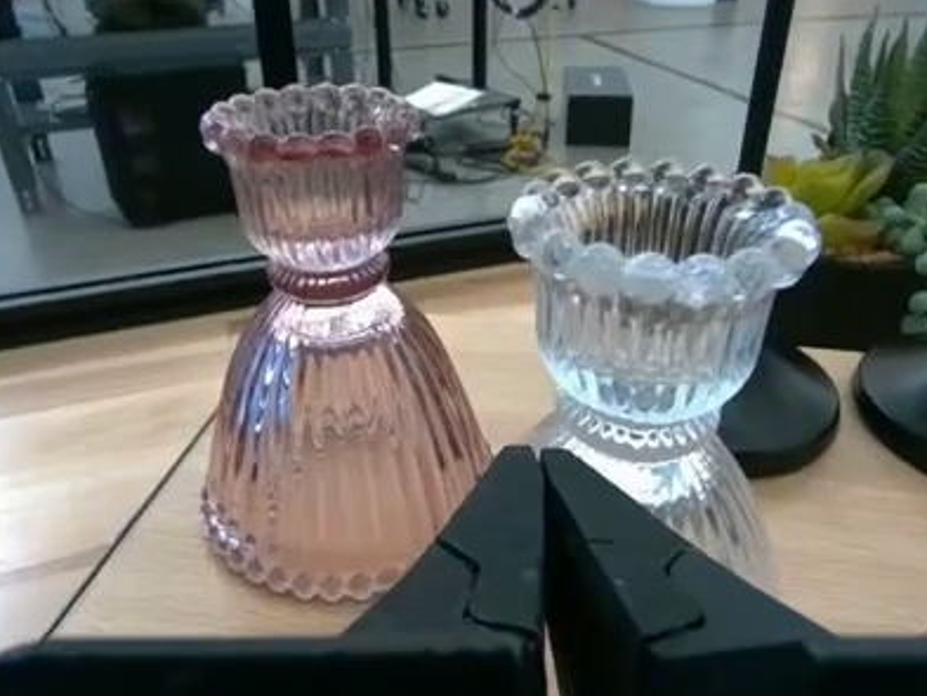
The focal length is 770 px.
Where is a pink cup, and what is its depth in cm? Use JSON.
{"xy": [331, 390], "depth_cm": 15.6}
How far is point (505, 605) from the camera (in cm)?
6.3
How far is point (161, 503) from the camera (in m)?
0.183
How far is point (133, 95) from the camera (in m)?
2.508
